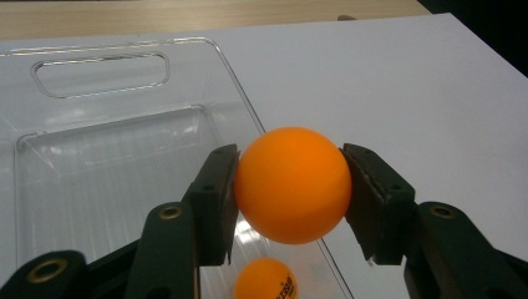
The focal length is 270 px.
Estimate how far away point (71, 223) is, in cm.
18.6
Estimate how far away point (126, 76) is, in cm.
26.5
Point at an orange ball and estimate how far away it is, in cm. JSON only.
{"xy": [292, 178], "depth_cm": 7.6}
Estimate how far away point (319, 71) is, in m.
0.345
